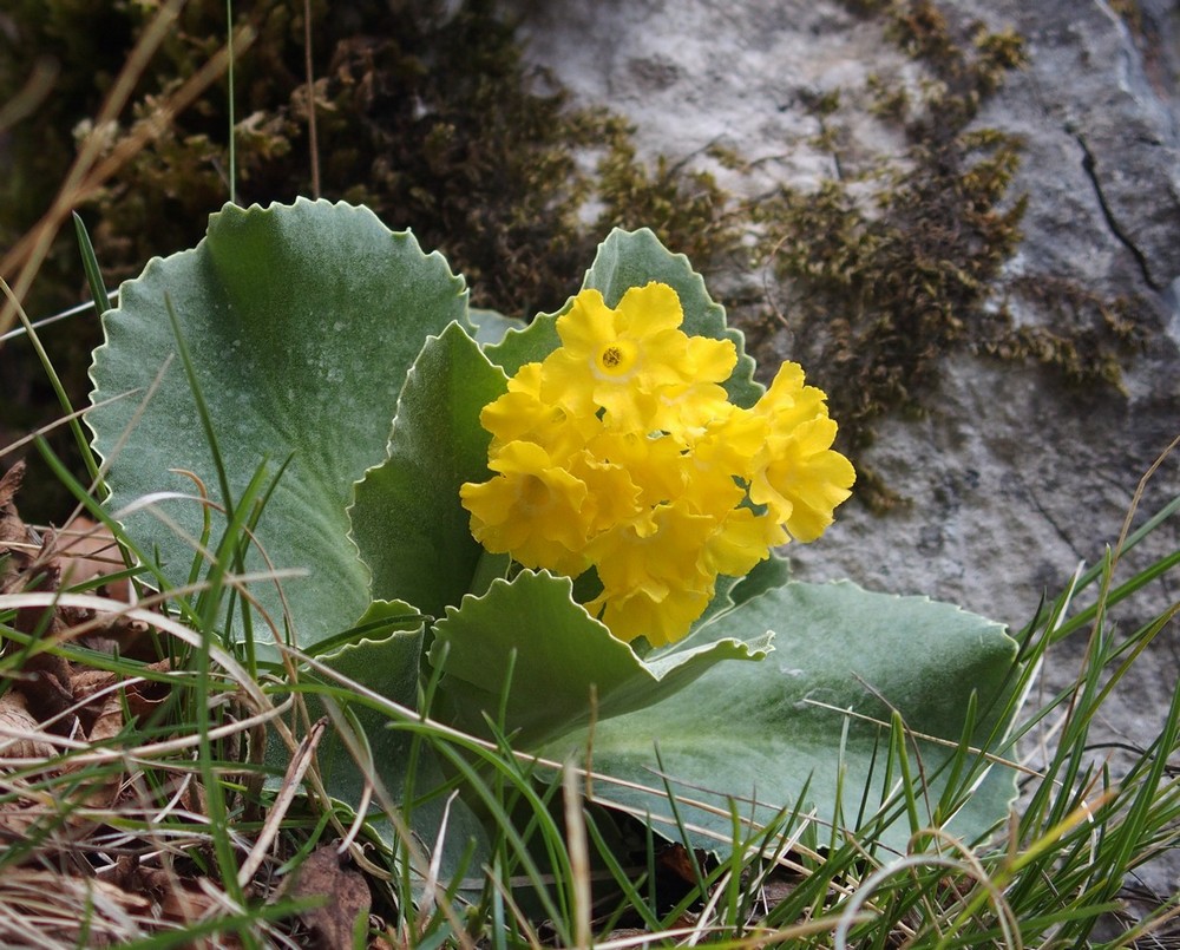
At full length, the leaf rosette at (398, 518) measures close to 16.4 centimeters.
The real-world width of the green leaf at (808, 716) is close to 4.0 centimeters.
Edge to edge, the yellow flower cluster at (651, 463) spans 5.3 centimeters.
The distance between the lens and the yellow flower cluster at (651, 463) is 24.8 centimeters.
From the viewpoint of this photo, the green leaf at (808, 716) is 28.1 centimeters away.
